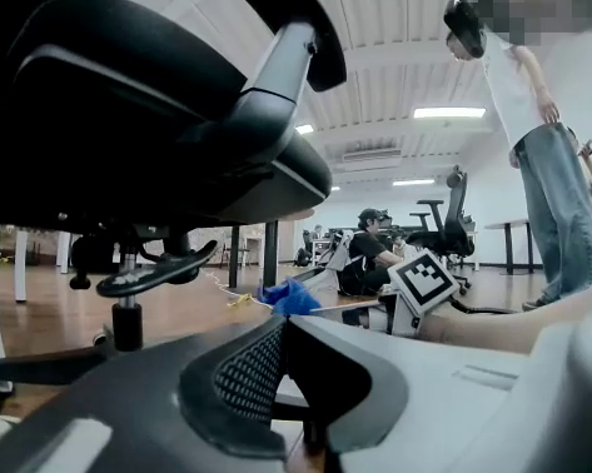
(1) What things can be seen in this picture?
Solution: Office chairs, people, tables, a blue crumpled item, a black-and-white marker, ceiling lights
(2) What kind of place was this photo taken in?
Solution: It was taken in a large office-like room with a wooden-looking floor and a white ceiling.
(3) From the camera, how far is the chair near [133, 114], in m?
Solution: ~0.09 m
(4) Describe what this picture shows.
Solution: A low view past a gripper shows a black office chair looming close by, a crumpled blue item near the gripper's tip, and people in the room beyond, one standing and one low to the floor.
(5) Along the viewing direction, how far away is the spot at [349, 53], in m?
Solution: ~1.91 m
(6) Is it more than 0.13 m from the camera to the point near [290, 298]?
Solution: yep
